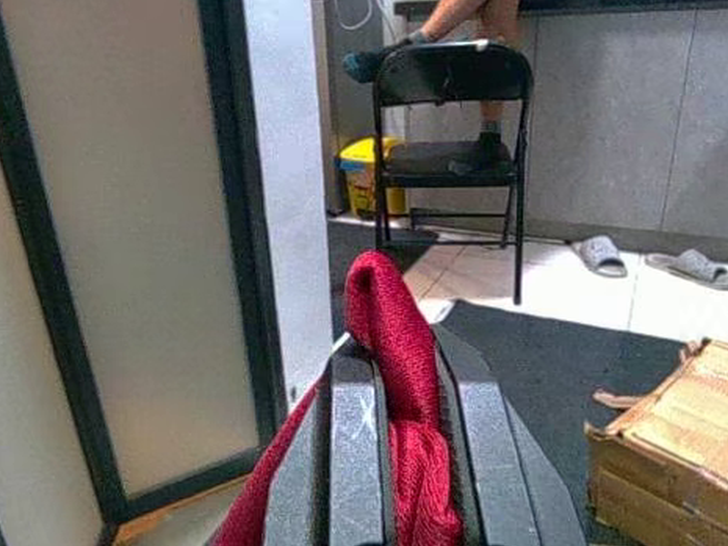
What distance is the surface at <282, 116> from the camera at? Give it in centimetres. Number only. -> 107.8
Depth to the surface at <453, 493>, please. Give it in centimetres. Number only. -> 7.6
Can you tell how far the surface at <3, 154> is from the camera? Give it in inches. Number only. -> 32.2
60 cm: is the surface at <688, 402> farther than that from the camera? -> yes
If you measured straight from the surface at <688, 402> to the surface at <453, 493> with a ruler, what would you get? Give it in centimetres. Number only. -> 111.7
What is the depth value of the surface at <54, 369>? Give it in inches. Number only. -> 36.8
